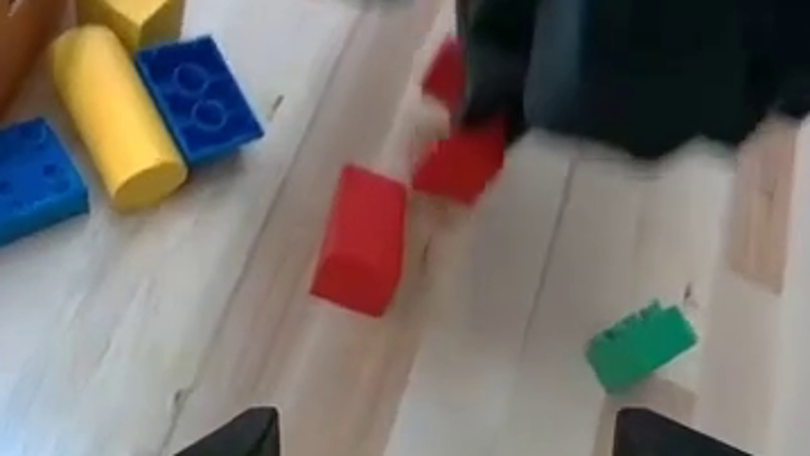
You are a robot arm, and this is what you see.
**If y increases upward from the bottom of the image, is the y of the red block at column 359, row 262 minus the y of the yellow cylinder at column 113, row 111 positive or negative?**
negative

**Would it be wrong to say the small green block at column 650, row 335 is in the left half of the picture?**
yes

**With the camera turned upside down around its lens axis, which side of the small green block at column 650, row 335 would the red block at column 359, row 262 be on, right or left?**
right

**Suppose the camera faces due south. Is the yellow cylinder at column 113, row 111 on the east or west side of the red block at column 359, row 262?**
east

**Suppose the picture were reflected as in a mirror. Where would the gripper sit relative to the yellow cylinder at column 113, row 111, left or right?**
left

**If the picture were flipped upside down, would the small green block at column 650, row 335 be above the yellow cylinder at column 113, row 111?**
yes

